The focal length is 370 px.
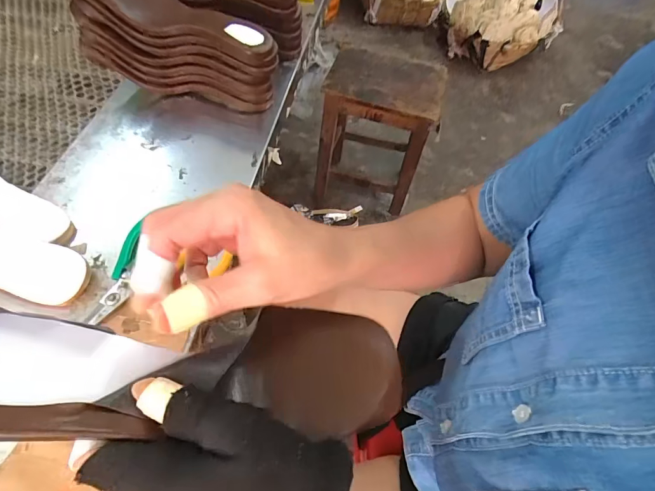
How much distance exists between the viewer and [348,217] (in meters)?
1.34

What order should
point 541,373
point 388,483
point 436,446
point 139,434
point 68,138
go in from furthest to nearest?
point 68,138 > point 388,483 > point 436,446 > point 541,373 > point 139,434

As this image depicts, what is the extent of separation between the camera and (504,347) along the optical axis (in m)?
0.23

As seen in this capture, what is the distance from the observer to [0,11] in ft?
2.17

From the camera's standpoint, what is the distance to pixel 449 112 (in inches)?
65.61

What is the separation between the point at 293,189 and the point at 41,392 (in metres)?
1.28

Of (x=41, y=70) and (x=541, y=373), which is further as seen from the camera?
(x=41, y=70)

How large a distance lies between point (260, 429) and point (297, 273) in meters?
0.08

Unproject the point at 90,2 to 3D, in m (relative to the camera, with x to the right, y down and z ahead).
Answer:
(-0.280, -0.286, 0.436)

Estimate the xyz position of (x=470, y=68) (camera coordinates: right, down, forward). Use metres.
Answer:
(0.706, -0.875, 1.822)

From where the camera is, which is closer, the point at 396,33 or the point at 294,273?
the point at 294,273

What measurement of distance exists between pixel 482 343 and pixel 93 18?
0.55 m

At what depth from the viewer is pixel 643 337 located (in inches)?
7.01

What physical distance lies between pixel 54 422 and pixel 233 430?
75 millimetres

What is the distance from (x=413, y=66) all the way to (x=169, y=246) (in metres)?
1.05

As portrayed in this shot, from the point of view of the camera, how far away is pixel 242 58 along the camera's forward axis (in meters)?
0.46

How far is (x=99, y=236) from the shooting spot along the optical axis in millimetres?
389

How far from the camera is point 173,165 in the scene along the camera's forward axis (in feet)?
1.47

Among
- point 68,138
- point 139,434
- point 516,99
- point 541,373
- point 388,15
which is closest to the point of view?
point 139,434

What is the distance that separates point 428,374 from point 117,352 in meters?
0.31

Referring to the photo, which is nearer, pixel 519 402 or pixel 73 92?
pixel 519 402

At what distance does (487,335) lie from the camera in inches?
9.81

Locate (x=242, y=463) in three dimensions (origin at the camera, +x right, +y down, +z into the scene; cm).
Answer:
(-3.8, 9.7, 16.4)
